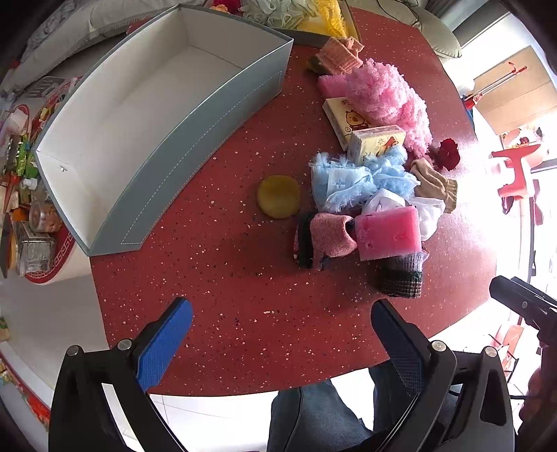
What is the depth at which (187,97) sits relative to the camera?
0.25 meters

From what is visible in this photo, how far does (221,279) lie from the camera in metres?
0.26

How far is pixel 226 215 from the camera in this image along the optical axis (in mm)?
260

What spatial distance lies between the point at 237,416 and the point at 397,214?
1263 mm

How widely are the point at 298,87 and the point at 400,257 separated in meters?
0.28

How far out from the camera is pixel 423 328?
0.29 metres

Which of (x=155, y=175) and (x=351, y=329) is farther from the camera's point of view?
(x=351, y=329)

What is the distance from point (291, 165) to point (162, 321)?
0.789 feet

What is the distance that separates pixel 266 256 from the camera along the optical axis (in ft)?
0.87

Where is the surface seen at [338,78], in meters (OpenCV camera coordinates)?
(0.090, -0.246, 0.257)

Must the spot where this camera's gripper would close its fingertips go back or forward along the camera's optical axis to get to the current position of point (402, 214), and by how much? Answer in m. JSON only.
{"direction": "forward", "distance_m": 0.053}

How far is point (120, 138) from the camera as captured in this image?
0.774ft

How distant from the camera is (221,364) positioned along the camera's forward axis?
0.26 m

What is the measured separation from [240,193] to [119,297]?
0.23m

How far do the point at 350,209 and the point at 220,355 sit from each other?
0.26 meters

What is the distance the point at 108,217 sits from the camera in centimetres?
14.8

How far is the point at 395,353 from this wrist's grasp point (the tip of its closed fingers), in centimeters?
7.7

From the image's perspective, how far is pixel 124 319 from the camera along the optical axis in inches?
9.36

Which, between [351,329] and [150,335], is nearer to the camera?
[150,335]

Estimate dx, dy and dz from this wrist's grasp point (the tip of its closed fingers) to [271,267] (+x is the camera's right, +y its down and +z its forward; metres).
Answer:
(-0.011, 0.003, 0.136)

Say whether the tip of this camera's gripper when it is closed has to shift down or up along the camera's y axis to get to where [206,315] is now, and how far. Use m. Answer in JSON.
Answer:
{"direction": "down", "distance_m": 0.067}

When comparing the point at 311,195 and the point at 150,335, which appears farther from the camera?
the point at 311,195

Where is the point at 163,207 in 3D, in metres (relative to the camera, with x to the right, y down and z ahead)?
(-0.146, -0.038, 0.239)

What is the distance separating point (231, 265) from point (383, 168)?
223 mm

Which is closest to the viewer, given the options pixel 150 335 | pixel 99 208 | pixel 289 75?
pixel 150 335

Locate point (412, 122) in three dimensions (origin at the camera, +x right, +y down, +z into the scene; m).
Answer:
(0.186, -0.162, 0.229)

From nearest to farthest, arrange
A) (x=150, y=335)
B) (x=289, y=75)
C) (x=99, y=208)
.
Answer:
1. (x=150, y=335)
2. (x=99, y=208)
3. (x=289, y=75)
